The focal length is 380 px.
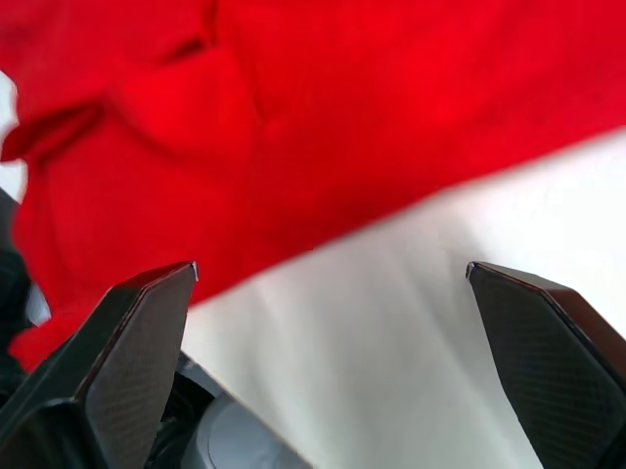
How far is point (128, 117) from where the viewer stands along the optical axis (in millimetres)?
146

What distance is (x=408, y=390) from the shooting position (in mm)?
124

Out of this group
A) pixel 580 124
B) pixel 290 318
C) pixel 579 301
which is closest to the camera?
pixel 579 301

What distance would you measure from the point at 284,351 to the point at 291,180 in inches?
2.43

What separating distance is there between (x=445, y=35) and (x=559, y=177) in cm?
5.5

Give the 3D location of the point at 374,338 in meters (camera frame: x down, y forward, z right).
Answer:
(0.036, 0.131, 0.021)

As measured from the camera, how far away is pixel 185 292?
0.316 ft

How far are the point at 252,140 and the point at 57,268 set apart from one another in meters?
0.108

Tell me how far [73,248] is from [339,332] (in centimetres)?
11.9

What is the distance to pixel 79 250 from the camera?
0.532 ft

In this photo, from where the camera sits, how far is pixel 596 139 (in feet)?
0.344

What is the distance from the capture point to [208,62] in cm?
14.2

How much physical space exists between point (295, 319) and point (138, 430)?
0.079 m

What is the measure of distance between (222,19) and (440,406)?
158 mm

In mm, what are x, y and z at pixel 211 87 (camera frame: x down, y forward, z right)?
(-54, 142, -38)

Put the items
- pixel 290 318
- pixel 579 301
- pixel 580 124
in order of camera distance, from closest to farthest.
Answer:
1. pixel 579 301
2. pixel 580 124
3. pixel 290 318

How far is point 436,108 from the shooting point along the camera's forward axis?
113 mm

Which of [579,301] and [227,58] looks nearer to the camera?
[579,301]

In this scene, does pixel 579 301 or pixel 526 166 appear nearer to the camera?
pixel 579 301

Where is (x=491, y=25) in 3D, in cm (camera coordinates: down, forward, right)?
(-6.2, 11.3, 5.3)

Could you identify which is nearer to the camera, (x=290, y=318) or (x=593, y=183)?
(x=593, y=183)

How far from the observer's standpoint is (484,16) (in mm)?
115

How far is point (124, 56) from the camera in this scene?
152 millimetres
